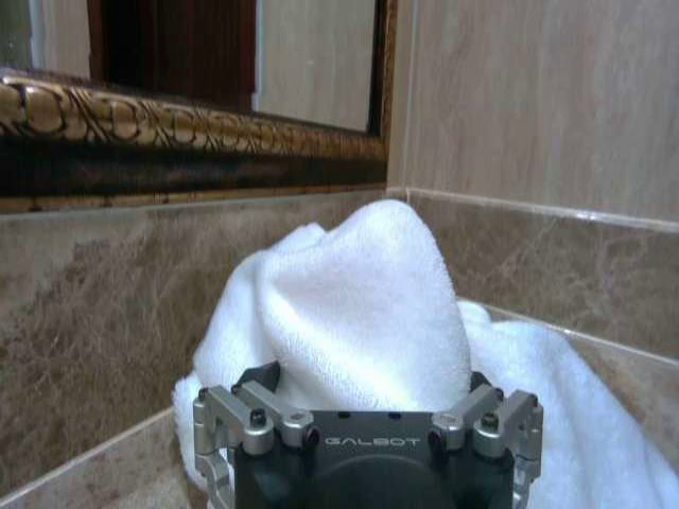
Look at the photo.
Which one is more distant from the lens: the point at x=607, y=337 or the point at x=75, y=431?
Answer:
point at x=607, y=337
How far back from the lens is the point at x=292, y=106 (cm)? Digits only.
Answer:
70
Roughly how much farther back than the point at x=331, y=370 is the point at x=154, y=379 (cm)? Digits only.
Answer:
6
Let me know the depth of the point at x=358, y=319. Measure in cm. Digits only.
Answer:
20
The point at x=331, y=370 to the point at x=358, y=319, how far (cm)? Digits only.
Answer:
3
Find the depth of the point at x=106, y=231. Measure in cm. Digits only.
Answer:
22
